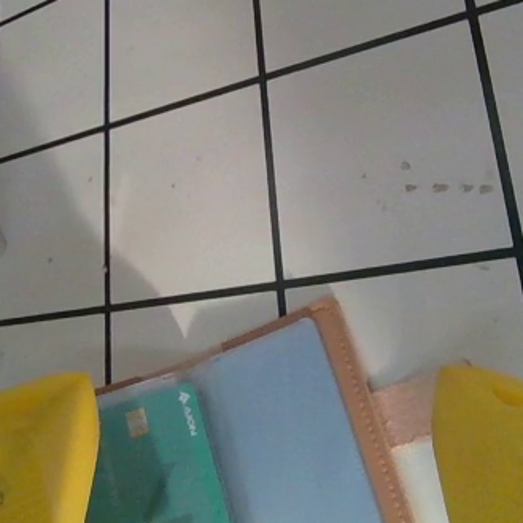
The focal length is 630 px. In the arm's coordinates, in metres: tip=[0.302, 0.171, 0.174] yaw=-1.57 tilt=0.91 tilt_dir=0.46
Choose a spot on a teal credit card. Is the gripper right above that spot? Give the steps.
Teal credit card: pixel (158, 484)
Spot straight below the gripper: (486, 388)
Offset right in the picture ≈ -0.136 m
Offset up in the picture ≈ -0.038 m
Picture right, in the arm's axes = (cos(yaw), sin(yaw)) = (cos(-1.57), sin(-1.57)) = (0.001, -1.000)
Picture up, in the arm's axes = (-sin(yaw), cos(yaw)) = (1.000, 0.001)
Move = offset right × picture right + offset up × picture up = -0.136 × (0.001, -1.000) + (-0.038) × (1.000, 0.001) = (-0.038, 0.136) m
Goal = tip + move = (0.302, 0.171) + (-0.038, 0.136) = (0.264, 0.307) m
Length of the move = √((-0.038)² + 0.136²) = 0.141 m
Lined up (within 0.02 m)? 0.141 ≥ 0.02, so no
